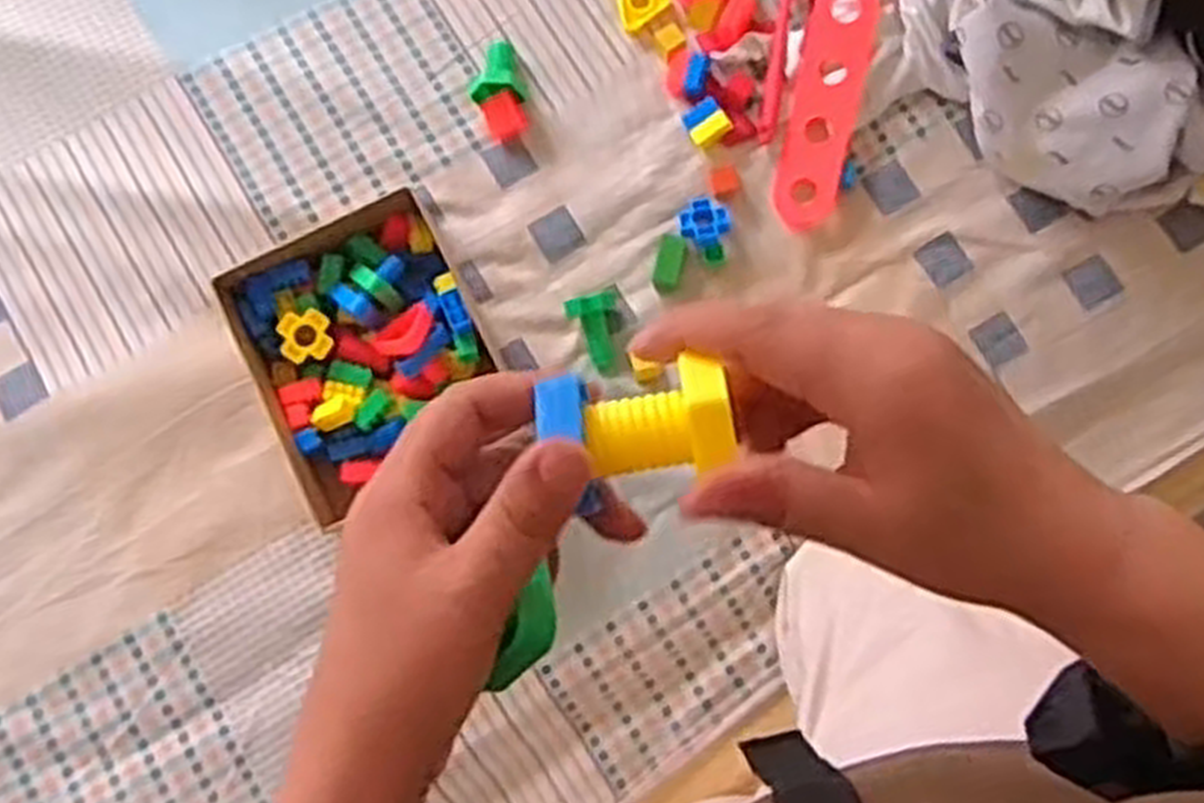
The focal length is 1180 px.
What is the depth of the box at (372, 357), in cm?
91.1
